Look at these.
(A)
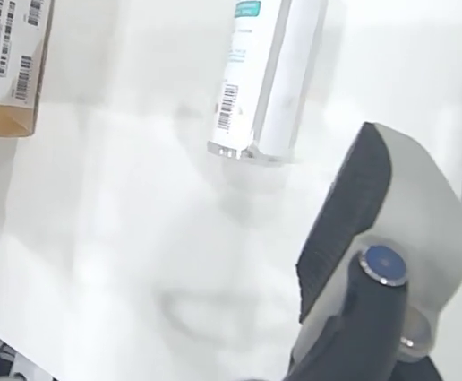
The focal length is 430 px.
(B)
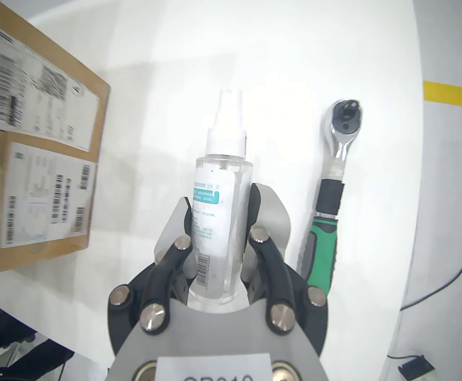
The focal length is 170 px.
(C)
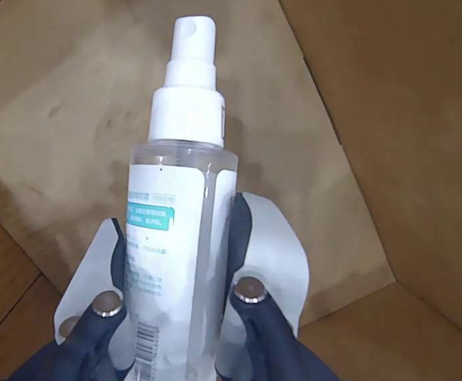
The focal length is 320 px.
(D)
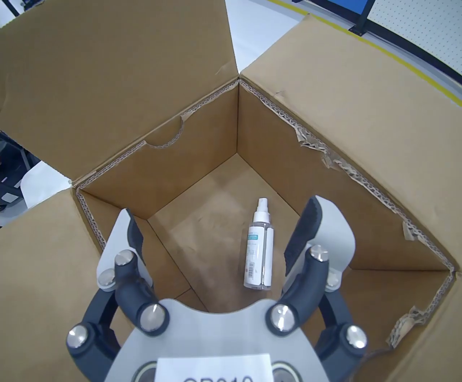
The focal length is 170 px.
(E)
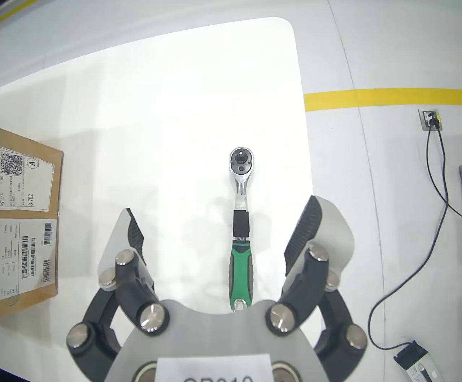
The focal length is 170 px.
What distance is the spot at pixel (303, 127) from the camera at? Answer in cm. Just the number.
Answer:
23.4
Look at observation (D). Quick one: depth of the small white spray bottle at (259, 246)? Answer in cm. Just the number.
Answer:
25.3
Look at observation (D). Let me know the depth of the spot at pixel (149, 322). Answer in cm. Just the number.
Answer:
5.3
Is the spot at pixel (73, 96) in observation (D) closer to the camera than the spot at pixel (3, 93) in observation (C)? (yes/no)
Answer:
yes
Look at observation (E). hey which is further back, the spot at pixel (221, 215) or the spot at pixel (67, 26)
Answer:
spot at pixel (67, 26)
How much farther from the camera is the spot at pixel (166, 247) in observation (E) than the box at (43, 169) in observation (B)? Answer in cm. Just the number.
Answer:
6.5
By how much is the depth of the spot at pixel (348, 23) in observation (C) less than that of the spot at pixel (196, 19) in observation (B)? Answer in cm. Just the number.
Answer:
7.8
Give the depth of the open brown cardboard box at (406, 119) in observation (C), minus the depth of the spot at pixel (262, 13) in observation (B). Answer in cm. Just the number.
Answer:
-6.3
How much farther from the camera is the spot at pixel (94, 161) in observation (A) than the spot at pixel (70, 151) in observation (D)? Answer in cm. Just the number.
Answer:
14.3
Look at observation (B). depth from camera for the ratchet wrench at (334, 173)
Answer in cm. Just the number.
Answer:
17.2
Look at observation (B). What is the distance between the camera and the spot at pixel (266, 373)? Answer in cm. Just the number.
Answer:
4.4
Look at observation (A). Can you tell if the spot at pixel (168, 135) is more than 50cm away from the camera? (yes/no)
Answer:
no
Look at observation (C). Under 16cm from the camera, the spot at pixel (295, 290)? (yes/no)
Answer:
yes
